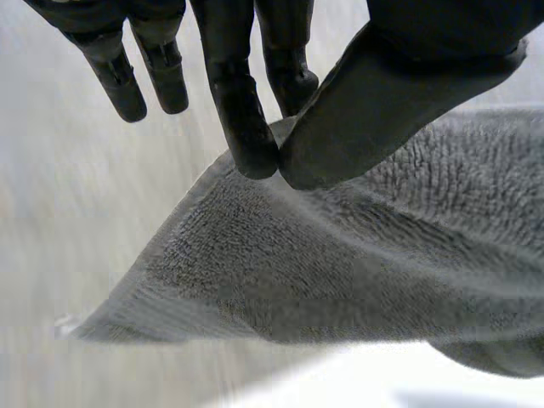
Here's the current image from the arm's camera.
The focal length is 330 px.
Please report the distance between the lens and pixel (87, 87).
=> It's about 612 mm away.
Can you tell how far pixel (110, 354) is from the camera?
=> That's 562 mm.
What distance separates pixel (205, 142) from pixel (110, 354)?
=> I get 430 mm.
i need the depth for pixel (128, 387)
=> Looks like 566 mm.
How much distance separates the camera from pixel (22, 306)?
=> The depth is 522 mm.
